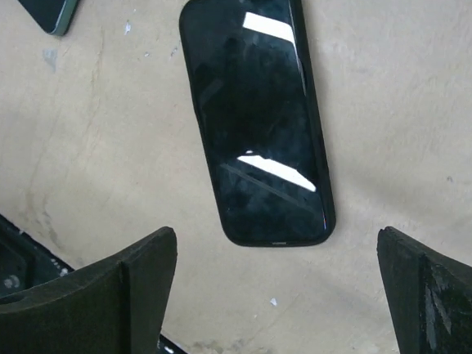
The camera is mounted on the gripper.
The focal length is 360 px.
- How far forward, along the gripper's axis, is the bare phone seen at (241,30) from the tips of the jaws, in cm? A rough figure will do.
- 11cm
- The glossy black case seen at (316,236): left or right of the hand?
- Right
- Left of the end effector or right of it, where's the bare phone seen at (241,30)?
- Left
